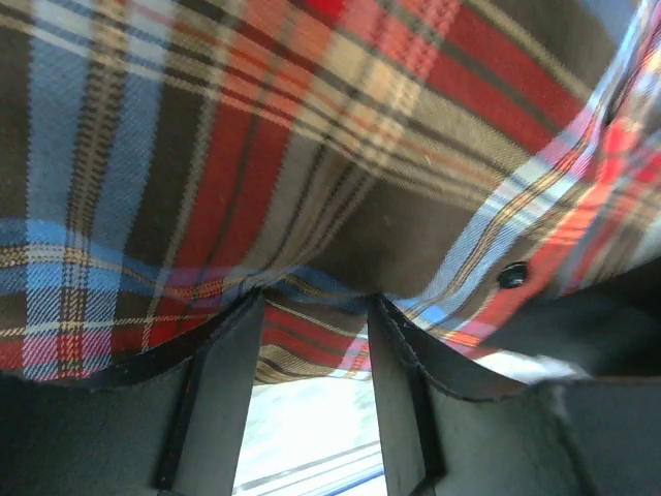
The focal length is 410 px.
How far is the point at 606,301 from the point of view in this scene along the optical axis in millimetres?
167

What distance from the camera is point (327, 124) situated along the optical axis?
0.317 feet

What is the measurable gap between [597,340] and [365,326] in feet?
0.318

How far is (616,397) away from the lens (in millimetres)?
32

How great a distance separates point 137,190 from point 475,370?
81 mm

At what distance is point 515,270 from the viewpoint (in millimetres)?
154

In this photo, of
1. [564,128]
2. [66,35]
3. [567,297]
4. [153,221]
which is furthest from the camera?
[567,297]

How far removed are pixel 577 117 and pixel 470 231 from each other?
0.045 metres

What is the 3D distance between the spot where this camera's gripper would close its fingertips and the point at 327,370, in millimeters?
40

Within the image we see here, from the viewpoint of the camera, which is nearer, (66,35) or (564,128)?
(66,35)

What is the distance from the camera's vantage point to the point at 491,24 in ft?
0.298

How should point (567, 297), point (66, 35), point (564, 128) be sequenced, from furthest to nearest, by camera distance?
point (567, 297) → point (564, 128) → point (66, 35)

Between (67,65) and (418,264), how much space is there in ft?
0.354

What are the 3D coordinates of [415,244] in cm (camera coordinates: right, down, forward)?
(2.8, -0.2, 13.0)

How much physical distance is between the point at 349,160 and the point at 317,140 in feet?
0.037

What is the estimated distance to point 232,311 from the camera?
0.386 ft

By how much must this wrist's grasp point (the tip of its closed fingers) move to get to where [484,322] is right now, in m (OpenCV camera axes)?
(0.073, 0.013, 0.024)

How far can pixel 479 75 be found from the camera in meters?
0.099

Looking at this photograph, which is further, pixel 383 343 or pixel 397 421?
pixel 383 343

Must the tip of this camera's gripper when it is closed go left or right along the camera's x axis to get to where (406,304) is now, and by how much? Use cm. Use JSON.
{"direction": "right", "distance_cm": 3.5}

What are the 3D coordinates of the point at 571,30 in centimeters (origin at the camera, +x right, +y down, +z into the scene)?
(5.9, -5.4, 9.7)

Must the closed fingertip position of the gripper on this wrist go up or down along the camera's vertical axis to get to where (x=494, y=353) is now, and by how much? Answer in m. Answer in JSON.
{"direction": "down", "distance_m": 0.030}

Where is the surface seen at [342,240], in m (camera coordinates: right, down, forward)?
(0.004, -0.003, 0.125)

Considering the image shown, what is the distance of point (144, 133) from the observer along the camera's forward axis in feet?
0.270

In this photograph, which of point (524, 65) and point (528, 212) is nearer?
point (524, 65)

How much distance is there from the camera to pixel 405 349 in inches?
3.54
